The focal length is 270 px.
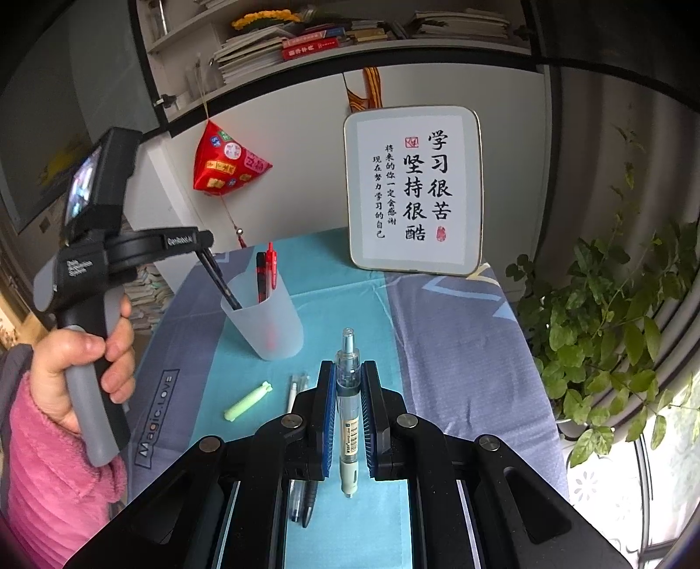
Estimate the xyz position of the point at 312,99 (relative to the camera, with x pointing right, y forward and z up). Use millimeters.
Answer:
(-82, 492, 458)

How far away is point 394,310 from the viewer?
13.29 inches

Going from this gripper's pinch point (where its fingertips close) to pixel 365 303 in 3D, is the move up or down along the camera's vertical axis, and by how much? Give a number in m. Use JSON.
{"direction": "up", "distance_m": 0.030}

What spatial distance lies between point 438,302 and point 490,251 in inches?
22.38

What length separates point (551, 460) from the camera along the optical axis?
159mm

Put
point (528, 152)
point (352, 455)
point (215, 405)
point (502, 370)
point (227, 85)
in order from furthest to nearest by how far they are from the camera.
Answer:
point (528, 152) → point (227, 85) → point (215, 405) → point (502, 370) → point (352, 455)

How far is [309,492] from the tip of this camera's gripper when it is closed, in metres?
0.15

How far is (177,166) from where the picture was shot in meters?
0.59

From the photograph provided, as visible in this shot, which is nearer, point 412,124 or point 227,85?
point 412,124

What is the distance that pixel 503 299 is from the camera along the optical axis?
0.31m

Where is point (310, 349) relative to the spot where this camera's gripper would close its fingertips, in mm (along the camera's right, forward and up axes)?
(-46, 192, -24)

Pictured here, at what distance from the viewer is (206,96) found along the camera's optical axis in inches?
18.69

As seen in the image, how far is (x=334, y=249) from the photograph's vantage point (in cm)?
46.4

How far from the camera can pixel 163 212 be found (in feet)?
2.07

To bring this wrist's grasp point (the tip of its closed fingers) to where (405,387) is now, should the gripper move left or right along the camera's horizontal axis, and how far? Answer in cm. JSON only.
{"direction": "right", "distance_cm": 5.8}

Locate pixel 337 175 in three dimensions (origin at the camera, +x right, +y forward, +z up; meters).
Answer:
(-0.025, 0.630, 0.312)

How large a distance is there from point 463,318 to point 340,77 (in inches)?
22.16

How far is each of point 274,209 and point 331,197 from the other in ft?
0.53

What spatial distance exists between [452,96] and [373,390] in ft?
2.18

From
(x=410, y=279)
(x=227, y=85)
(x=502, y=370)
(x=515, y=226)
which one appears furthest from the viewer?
(x=515, y=226)

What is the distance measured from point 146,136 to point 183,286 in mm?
426

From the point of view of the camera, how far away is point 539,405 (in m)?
0.20

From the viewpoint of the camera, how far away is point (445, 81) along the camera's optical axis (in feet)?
1.43

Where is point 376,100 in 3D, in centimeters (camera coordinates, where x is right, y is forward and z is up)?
(6.4, 48.1, 44.4)

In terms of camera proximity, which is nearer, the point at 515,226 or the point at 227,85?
the point at 227,85

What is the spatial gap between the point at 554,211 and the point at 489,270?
575 mm

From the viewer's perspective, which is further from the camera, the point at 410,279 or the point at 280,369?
the point at 410,279
